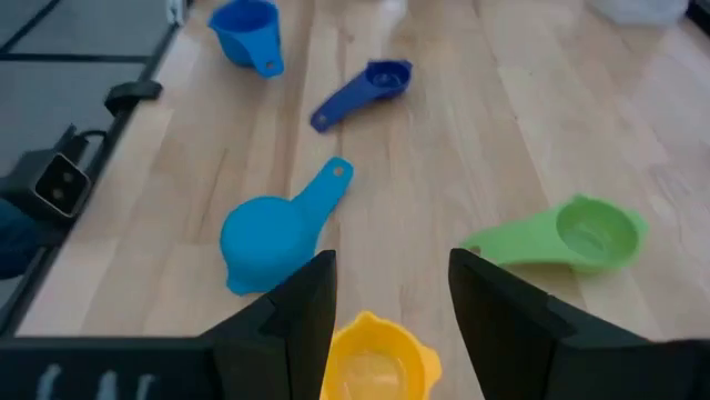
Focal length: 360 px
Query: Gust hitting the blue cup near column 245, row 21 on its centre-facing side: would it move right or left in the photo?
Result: Left.
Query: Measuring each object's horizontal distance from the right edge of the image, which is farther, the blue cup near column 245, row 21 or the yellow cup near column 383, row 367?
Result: The blue cup.
